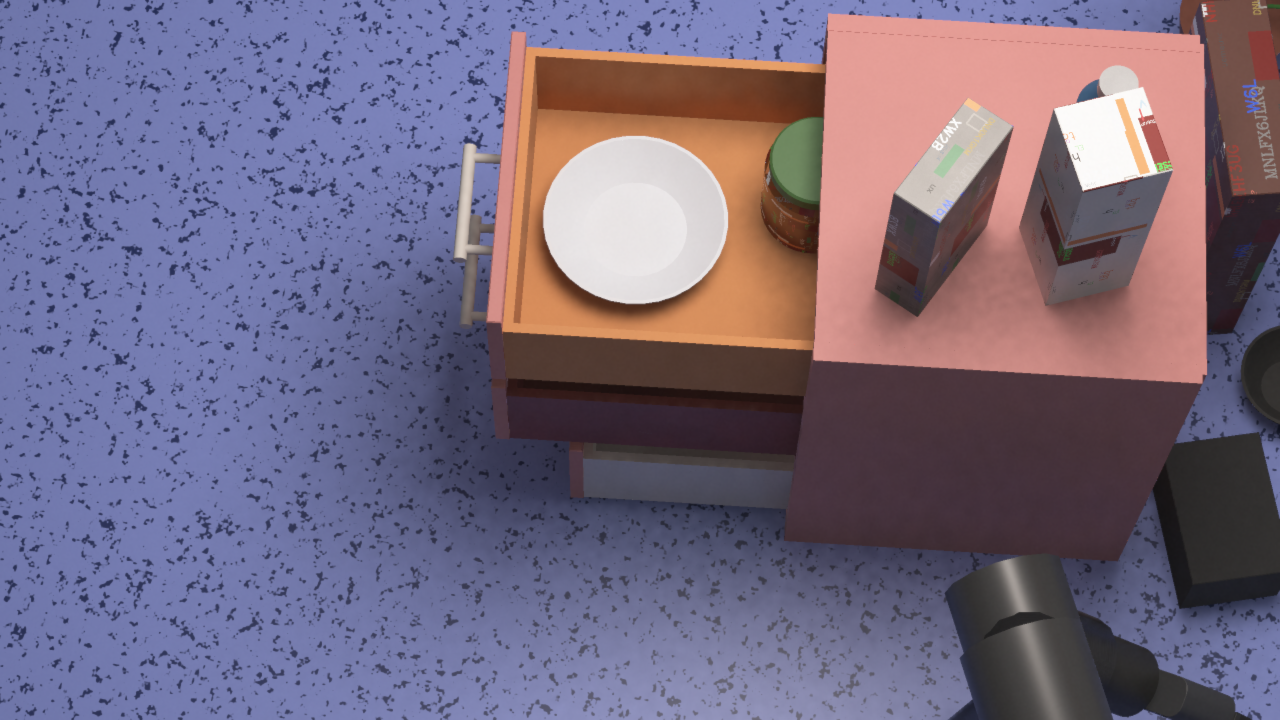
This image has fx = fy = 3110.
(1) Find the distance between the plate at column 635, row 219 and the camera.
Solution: 261 cm.
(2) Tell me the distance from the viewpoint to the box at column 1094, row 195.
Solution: 226 cm.
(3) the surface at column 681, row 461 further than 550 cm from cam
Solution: No.
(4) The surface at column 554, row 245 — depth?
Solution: 258 cm.
